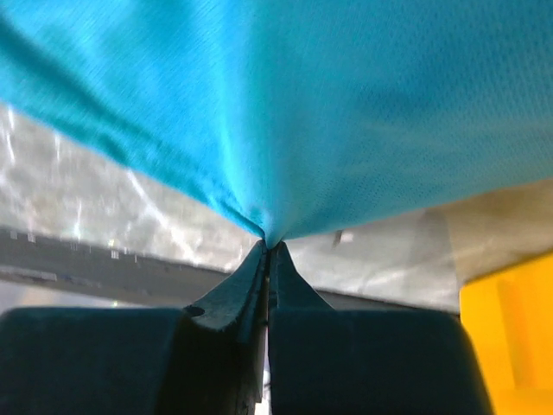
Relative to the camera, pixel (353, 80) sits at a depth of 0.080 meters.
In camera coordinates, pixel (534, 153) has a depth of 0.092 meters.
In the real scene, pixel (353, 80) and pixel (102, 42) are separated by 0.062 meters, point to point.
Between pixel (338, 153) and pixel (389, 20), the one that lies farther from the camera is pixel (338, 153).
The z-distance from the camera to pixel (102, 131) is 0.112 meters.
In camera coordinates, pixel (102, 42) has a depth of 0.082 meters.
Measured point to point, pixel (389, 20) and pixel (102, 131) are 0.093 meters apart.
The z-distance from the camera to pixel (149, 125) is 0.107 meters.
